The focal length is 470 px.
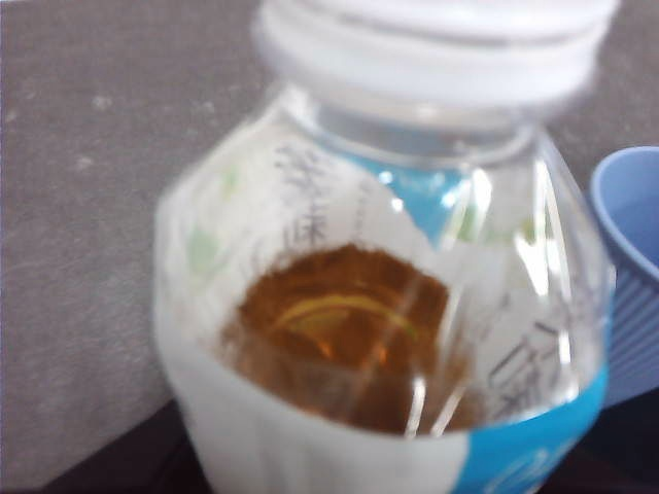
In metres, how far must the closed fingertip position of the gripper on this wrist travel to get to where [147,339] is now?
0.161

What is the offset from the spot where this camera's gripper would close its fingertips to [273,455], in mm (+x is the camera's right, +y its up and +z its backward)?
(-18, -25, 0)

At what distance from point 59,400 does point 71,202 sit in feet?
0.443

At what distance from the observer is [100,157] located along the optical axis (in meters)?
0.331

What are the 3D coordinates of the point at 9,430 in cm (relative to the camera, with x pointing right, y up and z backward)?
(-15.1, -8.4, -21.5)

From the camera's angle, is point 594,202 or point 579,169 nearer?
point 594,202

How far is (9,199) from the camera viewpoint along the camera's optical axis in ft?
0.990

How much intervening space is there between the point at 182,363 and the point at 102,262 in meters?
0.090

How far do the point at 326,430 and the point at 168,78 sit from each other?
37.3cm

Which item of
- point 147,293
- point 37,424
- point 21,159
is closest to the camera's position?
point 37,424

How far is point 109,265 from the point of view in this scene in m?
0.275

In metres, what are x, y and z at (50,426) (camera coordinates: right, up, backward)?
(-0.132, -0.083, -0.217)

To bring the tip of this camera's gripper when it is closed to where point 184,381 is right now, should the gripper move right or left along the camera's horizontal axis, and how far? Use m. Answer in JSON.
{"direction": "left", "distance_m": 0.032}

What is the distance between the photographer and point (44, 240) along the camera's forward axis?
28.3cm

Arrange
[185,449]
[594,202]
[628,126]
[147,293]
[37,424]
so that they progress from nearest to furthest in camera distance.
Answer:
[185,449], [594,202], [37,424], [147,293], [628,126]

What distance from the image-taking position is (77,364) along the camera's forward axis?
236 millimetres

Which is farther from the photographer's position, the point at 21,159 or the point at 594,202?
the point at 21,159

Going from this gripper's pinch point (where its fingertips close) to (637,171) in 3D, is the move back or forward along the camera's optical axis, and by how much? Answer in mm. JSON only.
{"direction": "forward", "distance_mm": 76}

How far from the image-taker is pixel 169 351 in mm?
239

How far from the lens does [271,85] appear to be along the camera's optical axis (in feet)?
1.331

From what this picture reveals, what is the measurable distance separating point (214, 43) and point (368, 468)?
42.9 centimetres

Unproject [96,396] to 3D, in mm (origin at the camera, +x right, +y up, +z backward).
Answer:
(-116, -72, -227)

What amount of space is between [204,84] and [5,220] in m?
0.186

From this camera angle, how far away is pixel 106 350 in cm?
24.2

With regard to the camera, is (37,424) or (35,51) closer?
(37,424)

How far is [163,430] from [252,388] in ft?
0.138

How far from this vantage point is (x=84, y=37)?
0.430 meters
